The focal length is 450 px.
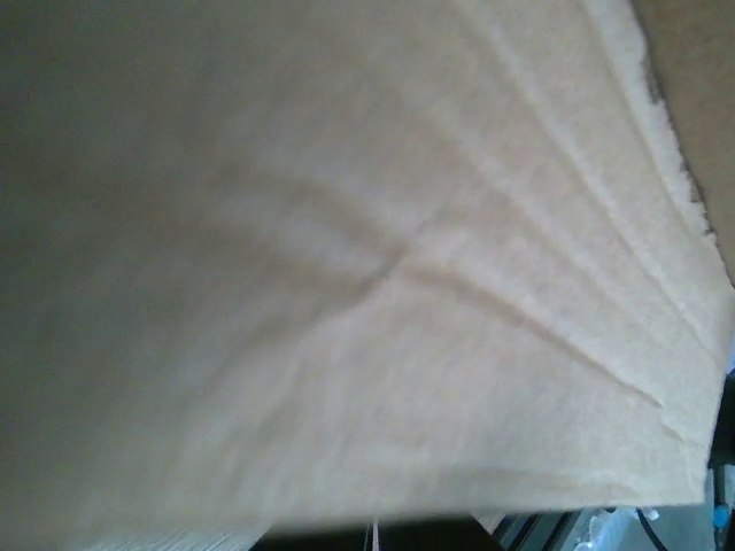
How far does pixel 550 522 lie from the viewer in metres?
0.261
